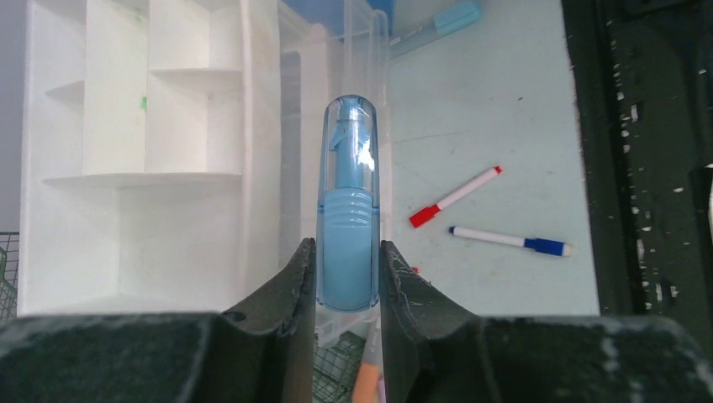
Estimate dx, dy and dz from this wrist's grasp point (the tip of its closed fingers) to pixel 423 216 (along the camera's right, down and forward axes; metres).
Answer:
(0.070, -0.004, 0.233)

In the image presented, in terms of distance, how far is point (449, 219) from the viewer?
0.380 m

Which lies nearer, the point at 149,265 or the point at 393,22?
the point at 149,265

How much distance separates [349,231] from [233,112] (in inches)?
6.18

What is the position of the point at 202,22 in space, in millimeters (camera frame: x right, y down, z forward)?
(-106, -123, 244)

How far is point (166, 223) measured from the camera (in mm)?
267

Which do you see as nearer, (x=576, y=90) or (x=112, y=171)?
(x=112, y=171)

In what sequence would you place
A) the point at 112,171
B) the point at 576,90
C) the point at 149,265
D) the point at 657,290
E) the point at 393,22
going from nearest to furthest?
1. the point at 112,171
2. the point at 149,265
3. the point at 657,290
4. the point at 576,90
5. the point at 393,22

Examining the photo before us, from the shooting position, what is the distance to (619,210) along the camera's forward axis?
0.316 metres

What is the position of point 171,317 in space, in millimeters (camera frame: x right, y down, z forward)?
(-18, 11, 35)

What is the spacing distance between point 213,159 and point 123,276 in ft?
0.432

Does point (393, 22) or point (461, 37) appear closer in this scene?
point (461, 37)

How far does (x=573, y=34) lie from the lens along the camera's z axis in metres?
0.336

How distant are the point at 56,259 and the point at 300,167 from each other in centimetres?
18.9

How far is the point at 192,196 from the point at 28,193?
11.2 cm

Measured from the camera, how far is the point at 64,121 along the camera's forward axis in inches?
10.41

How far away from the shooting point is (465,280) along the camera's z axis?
0.371 metres

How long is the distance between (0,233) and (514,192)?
0.651 meters

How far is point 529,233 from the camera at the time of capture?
13.60 inches

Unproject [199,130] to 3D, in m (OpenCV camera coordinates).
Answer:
(-0.110, -0.050, 0.249)

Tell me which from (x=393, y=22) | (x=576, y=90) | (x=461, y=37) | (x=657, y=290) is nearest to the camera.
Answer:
(x=657, y=290)

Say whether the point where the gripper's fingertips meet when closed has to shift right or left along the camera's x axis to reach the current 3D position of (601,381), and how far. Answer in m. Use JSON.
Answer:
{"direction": "right", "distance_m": 0.023}

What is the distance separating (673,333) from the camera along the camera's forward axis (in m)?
0.033

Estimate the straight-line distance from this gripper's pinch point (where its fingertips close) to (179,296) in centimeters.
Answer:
17.4

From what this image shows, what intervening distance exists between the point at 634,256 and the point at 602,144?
0.334 feet

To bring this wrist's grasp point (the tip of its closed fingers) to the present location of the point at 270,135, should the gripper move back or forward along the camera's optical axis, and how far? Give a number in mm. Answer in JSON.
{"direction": "forward", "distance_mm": 94}

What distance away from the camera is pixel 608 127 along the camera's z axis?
1.058ft
